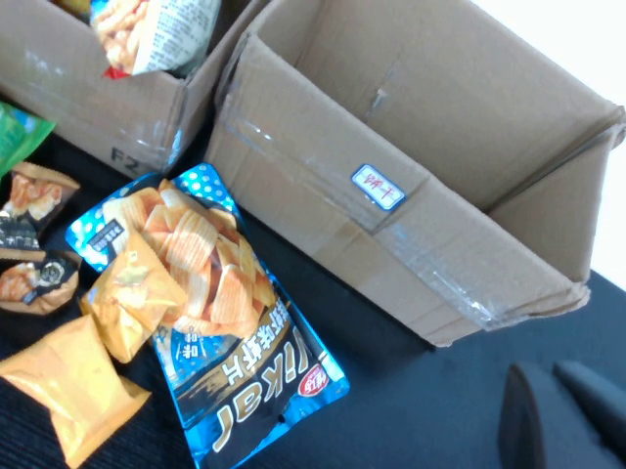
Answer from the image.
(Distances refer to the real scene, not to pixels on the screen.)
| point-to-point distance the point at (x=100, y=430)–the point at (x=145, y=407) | 4.0 centimetres |
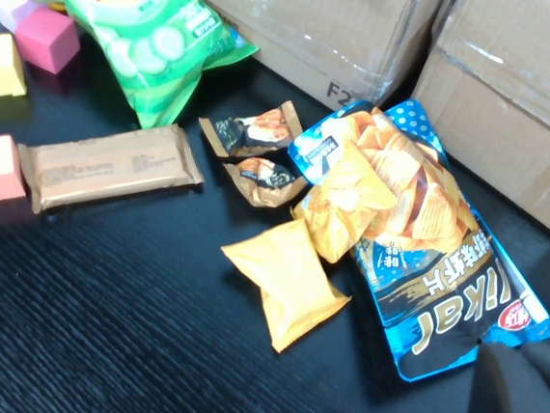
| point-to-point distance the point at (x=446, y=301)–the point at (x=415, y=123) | 18.3 centimetres |
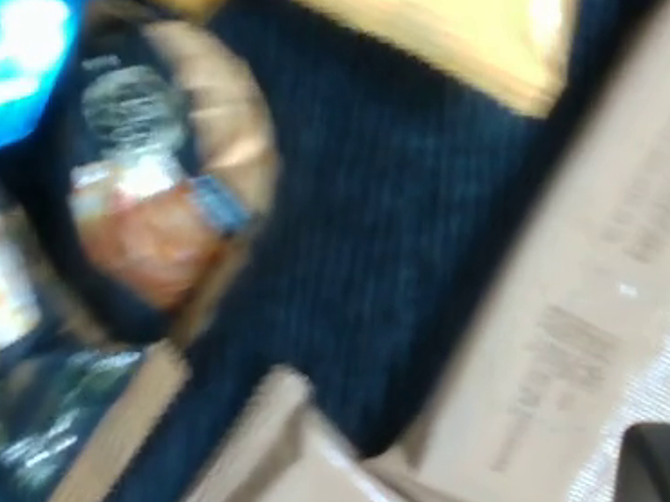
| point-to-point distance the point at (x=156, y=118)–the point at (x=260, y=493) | 8.5 centimetres |
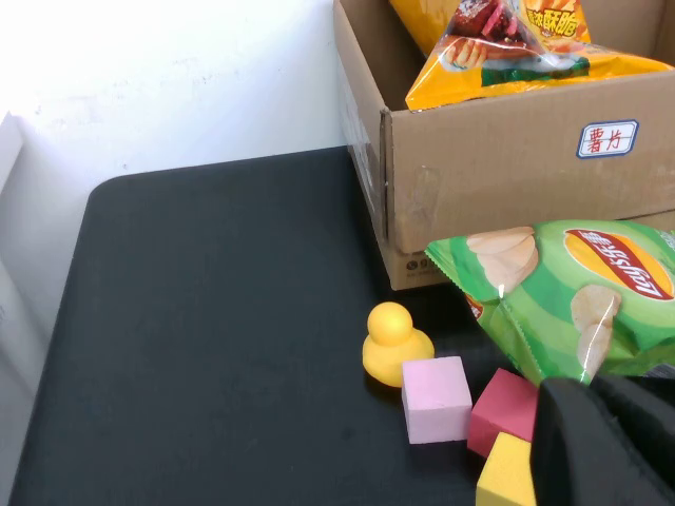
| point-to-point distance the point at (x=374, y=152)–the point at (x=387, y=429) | 18.0 centimetres |
